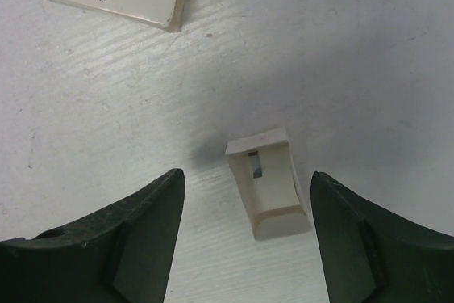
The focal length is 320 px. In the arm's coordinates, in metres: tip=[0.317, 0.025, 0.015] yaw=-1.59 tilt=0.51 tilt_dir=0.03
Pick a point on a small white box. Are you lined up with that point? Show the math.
Small white box: pixel (259, 158)
Where the gripper would land: (248, 166)
Gap right in the image ≈ 0.006 m
Gap up in the image ≈ 0.004 m
Image right, in the arm's axes = (cos(yaw), sin(yaw)) = (cos(-1.59), sin(-1.59)) = (-0.019, -1.000)
Image up, in the arm's axes = (-sin(yaw), cos(yaw)) = (1.000, -0.019)
Move = gap right × image right + gap up × image up = 0.006 × (-0.019, -1.000) + 0.004 × (1.000, -0.019) = (0.004, -0.006) m
Target = tip + move = (0.317, 0.025) + (0.004, -0.006) = (0.321, 0.019) m
Length of the move = √(0.004² + (-0.006)²) = 0.007 m
Lined up (within 0.02 m)? 0.007 < 0.02, so yes
